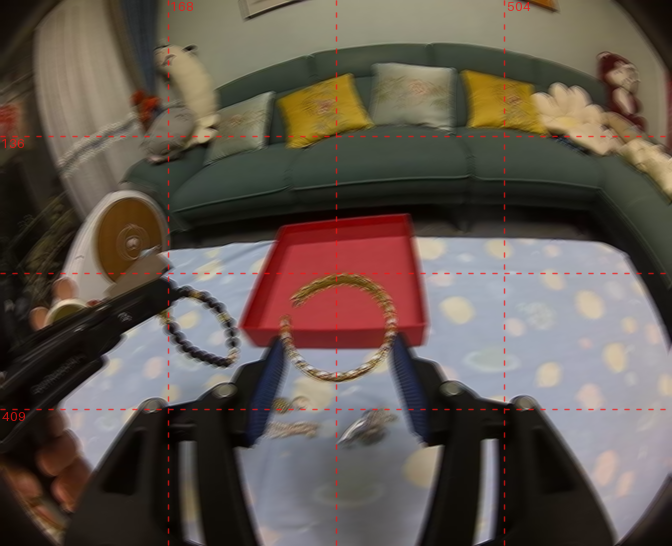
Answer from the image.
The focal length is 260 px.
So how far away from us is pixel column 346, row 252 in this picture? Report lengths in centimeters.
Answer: Estimated at 47.3 cm.
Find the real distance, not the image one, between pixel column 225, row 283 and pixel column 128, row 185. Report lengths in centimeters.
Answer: Close to 130.0 cm.
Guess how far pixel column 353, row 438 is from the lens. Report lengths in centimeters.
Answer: Approximately 24.0 cm.
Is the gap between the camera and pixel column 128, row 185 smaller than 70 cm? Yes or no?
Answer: no
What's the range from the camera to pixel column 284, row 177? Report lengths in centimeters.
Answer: 98.5 cm.
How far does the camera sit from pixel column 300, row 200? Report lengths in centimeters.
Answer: 103.0 cm.
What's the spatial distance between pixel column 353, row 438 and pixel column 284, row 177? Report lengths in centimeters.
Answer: They're about 96.2 cm apart.
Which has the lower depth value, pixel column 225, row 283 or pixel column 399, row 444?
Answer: Should be pixel column 399, row 444.
